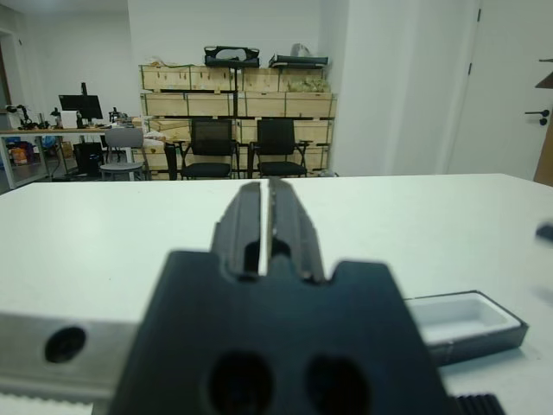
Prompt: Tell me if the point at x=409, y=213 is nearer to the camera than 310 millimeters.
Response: Nope.

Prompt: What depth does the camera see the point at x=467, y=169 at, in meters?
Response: 2.228 meters.

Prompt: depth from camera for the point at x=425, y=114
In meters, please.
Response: 2.375 meters.

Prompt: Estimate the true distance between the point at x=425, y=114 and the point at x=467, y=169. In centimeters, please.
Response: 61.6 centimeters.

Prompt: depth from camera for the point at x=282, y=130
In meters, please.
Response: 2.530 meters.

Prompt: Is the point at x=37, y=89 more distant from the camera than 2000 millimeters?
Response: Yep.

